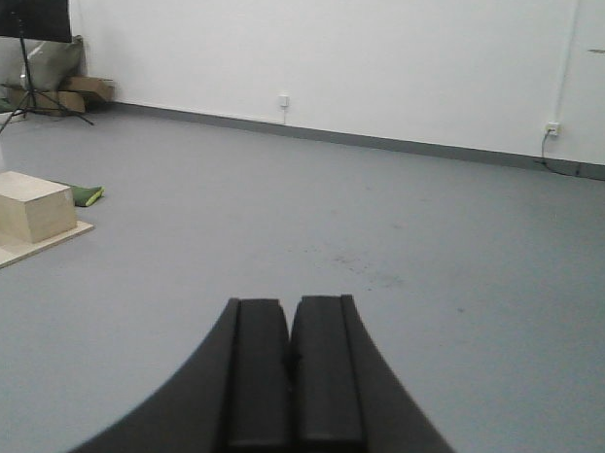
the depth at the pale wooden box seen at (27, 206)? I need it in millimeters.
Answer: Around 2031 millimeters.
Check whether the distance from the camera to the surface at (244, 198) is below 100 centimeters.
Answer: No.
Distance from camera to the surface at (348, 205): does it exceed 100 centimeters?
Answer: Yes.
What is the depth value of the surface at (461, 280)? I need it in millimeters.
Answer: Around 1926 millimeters.
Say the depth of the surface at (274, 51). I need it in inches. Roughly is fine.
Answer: Around 154 inches.
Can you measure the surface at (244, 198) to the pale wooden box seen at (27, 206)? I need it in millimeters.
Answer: Around 1083 millimeters.
